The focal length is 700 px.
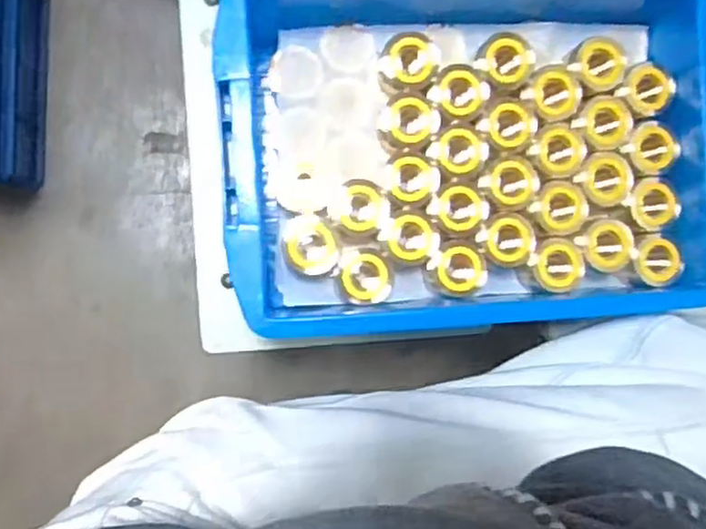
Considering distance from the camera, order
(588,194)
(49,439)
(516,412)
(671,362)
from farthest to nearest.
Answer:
(49,439), (588,194), (671,362), (516,412)

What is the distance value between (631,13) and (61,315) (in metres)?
0.78

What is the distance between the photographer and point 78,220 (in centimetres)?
96.9

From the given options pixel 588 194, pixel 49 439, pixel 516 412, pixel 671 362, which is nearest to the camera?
pixel 516 412

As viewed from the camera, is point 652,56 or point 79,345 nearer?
point 652,56

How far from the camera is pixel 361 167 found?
1.680 ft

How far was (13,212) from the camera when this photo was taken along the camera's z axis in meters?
0.97

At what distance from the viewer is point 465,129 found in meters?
0.50

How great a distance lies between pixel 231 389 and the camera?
937mm

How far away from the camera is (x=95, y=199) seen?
3.182ft

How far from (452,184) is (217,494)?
0.26 metres

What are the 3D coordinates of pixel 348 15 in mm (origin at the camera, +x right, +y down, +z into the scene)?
(-3, -190, 542)

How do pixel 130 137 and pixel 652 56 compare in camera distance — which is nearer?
pixel 652 56

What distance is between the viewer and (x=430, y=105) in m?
0.51

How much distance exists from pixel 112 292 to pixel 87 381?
0.393 ft

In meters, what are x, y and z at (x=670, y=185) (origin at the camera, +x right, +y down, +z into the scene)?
(0.244, -0.061, 0.533)

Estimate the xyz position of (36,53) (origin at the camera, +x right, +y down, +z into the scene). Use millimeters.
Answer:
(-421, -282, 961)

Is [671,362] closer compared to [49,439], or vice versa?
[671,362]

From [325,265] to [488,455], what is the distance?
0.18 m

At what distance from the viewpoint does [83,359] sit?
3.087ft

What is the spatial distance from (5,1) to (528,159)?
67.6 cm

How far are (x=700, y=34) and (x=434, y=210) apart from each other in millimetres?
226

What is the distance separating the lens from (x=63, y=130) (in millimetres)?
980
